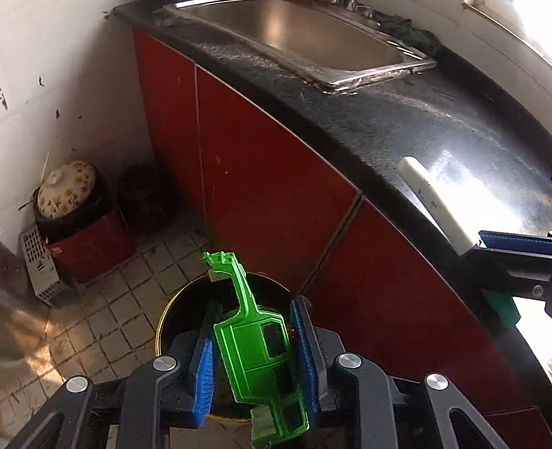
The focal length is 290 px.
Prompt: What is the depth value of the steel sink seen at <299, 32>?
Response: 66 cm

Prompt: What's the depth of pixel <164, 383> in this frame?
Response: 7 cm

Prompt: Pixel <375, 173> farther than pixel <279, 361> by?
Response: 17 cm

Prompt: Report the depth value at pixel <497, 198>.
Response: 28 cm

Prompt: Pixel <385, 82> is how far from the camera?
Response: 38 cm

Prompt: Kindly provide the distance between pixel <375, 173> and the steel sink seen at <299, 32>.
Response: 61 cm

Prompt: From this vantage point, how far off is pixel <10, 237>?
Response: 74 cm

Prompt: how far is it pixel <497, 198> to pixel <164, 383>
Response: 38 cm

